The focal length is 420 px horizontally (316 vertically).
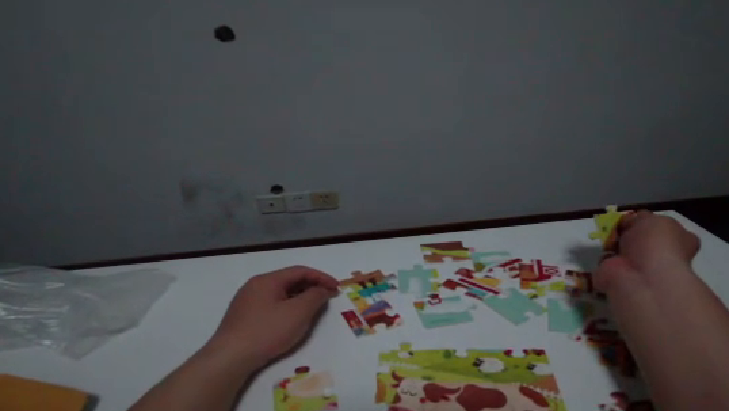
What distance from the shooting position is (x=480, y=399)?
31.1cm

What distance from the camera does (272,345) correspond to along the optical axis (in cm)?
34.5

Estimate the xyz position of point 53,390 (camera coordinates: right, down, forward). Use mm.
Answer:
(-252, 198, 332)

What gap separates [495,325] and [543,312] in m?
0.058

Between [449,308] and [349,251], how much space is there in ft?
0.526

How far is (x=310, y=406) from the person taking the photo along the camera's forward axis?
12.62 inches

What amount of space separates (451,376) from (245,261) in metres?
0.334

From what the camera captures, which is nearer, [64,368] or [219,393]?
[219,393]

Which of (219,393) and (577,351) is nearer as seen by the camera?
(219,393)

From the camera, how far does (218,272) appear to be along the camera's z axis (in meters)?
0.540

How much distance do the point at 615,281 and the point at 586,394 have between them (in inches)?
4.95

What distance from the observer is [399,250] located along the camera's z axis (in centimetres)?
51.7

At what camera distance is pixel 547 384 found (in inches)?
12.55

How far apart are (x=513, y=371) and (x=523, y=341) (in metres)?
0.044

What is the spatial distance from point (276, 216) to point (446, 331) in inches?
44.64

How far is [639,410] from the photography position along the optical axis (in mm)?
291

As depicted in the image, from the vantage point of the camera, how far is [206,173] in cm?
134.6

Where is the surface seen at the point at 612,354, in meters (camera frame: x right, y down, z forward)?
(0.226, 0.177, 0.344)

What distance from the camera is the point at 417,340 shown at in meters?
0.378

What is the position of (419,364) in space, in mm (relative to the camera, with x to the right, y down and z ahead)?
(50, 188, 350)
